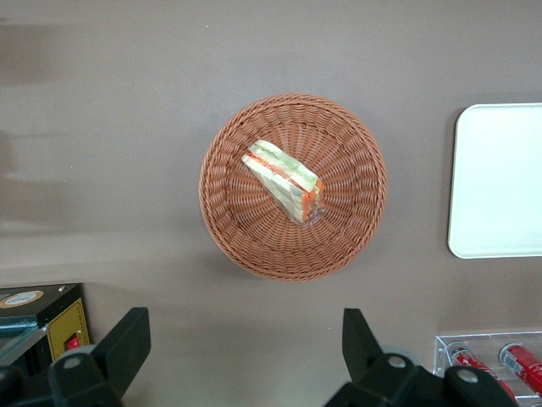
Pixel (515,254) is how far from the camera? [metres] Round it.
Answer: Approximately 0.59 metres.
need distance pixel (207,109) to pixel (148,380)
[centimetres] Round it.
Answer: Approximately 52 centimetres.
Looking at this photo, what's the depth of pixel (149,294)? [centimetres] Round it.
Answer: Approximately 60 centimetres.
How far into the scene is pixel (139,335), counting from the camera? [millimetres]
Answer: Approximately 137 millimetres.
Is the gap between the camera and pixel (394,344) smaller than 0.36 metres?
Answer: No.
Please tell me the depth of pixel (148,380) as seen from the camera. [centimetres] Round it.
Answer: Approximately 63 centimetres.
